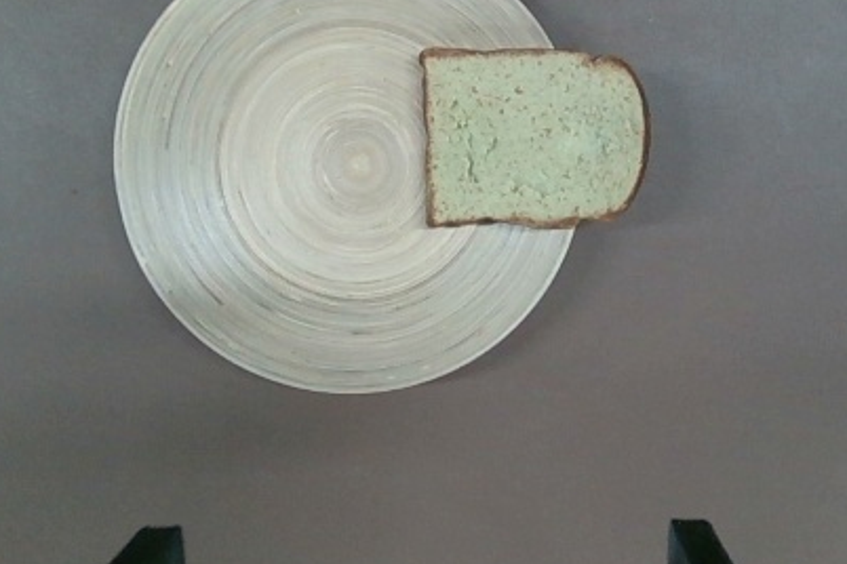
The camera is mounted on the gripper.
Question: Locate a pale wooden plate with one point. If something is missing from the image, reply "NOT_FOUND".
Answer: (x=298, y=169)

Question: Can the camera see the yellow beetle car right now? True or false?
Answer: false

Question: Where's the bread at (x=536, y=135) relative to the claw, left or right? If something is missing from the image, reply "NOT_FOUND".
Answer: I'm going with right.

